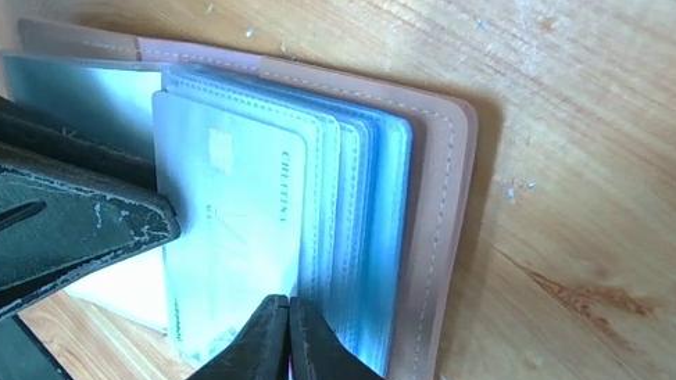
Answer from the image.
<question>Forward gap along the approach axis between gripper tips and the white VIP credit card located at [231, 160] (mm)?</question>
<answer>28 mm</answer>
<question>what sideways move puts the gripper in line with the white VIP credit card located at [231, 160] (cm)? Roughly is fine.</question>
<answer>left 1 cm</answer>
